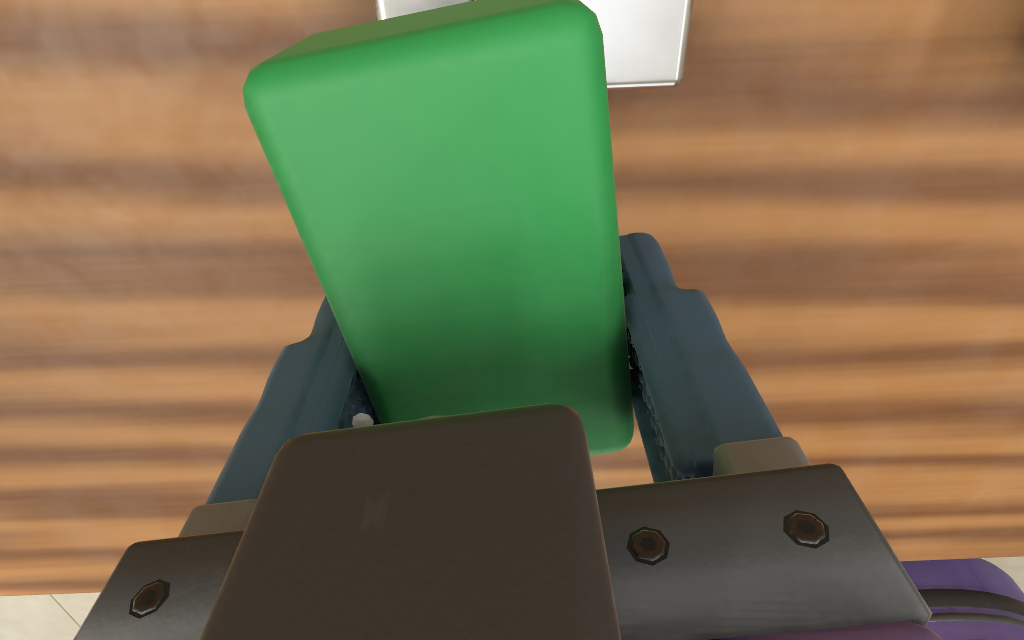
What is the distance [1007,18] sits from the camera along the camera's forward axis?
0.234 meters

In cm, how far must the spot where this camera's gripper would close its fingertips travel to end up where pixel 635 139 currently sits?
14.1

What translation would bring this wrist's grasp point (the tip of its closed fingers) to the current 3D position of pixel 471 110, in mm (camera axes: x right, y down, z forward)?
(-3, -27, -67)

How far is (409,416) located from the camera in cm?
12.9

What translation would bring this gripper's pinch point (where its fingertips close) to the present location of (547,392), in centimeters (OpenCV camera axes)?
(1.2, 2.2, -3.3)

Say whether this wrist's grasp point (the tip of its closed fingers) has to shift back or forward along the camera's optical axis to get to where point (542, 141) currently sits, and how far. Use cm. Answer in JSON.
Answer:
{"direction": "back", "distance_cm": 6.4}

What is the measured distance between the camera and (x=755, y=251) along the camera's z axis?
0.294m

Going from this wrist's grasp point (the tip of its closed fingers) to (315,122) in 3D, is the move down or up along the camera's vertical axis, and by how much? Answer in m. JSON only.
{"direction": "up", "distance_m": 0.025}

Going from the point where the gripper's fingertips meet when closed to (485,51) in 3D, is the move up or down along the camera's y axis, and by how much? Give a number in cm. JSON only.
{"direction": "up", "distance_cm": 3.5}

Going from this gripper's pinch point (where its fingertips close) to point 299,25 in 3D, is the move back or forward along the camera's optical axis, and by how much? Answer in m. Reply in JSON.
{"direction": "forward", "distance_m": 0.072}

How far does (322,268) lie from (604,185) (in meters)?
0.054

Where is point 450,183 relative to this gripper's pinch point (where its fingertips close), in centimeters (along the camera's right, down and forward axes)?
(-0.7, -1.7, -6.0)

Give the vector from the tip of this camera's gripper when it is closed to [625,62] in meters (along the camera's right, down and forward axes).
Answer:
(0.041, -0.077, 0.027)

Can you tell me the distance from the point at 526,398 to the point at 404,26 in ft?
0.251

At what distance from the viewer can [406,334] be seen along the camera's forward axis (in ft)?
0.380

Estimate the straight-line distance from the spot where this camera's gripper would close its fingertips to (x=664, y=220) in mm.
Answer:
155

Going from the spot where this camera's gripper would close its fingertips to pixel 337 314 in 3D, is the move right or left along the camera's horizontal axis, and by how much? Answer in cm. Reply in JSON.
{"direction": "left", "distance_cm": 3.1}

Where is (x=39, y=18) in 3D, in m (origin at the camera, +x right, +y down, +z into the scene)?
(-0.189, -0.120, 0.227)

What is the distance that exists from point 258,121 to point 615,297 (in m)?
0.071

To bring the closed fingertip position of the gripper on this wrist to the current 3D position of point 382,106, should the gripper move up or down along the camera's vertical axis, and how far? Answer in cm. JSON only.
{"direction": "up", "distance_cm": 2.8}
